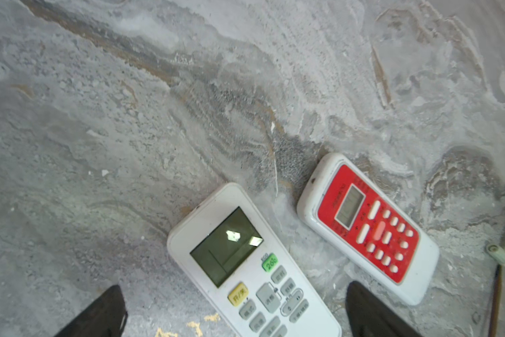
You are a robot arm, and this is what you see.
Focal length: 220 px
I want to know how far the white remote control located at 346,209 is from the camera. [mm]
160 millimeters.
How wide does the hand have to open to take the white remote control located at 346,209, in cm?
5.4 centimeters.
